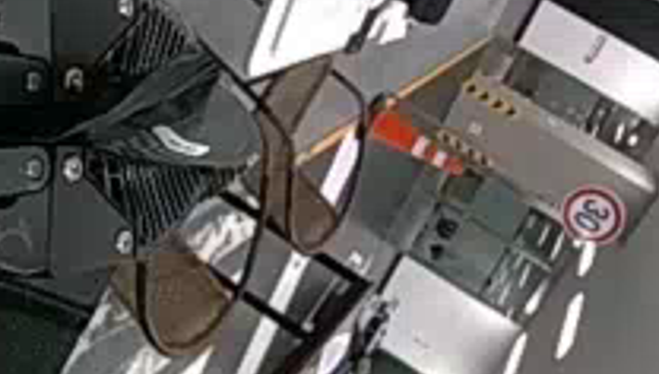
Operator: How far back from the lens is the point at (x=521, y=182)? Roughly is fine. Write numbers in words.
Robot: eight hundred nine centimetres
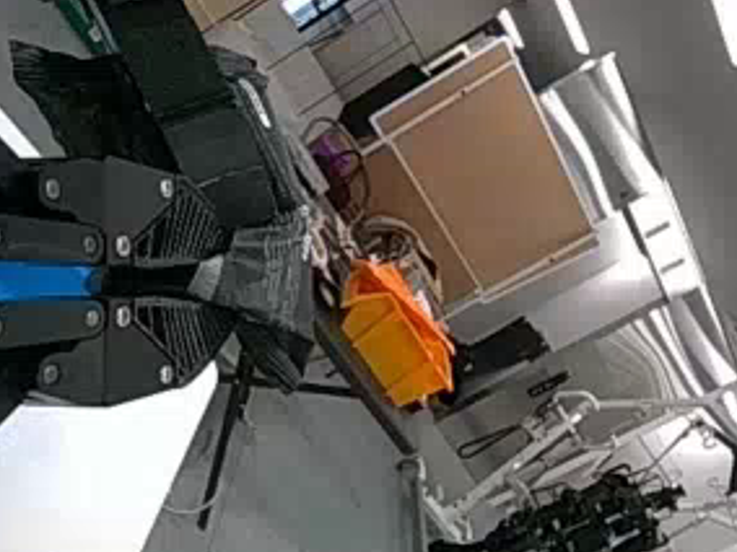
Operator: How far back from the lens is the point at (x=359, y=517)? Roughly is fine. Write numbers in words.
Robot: two hundred sixty-six centimetres
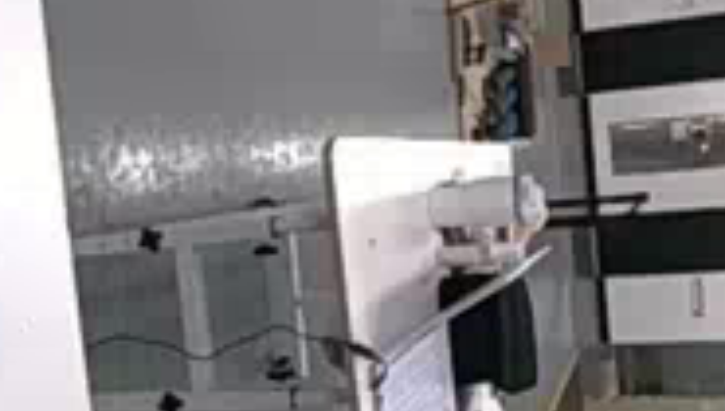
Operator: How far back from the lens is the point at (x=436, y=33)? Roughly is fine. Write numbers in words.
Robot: four hundred thirty-nine centimetres
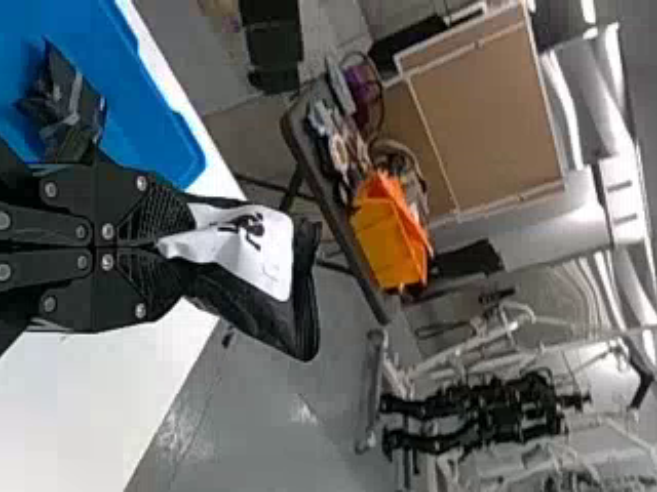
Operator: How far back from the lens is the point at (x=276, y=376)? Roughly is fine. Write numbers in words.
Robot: two hundred nineteen centimetres
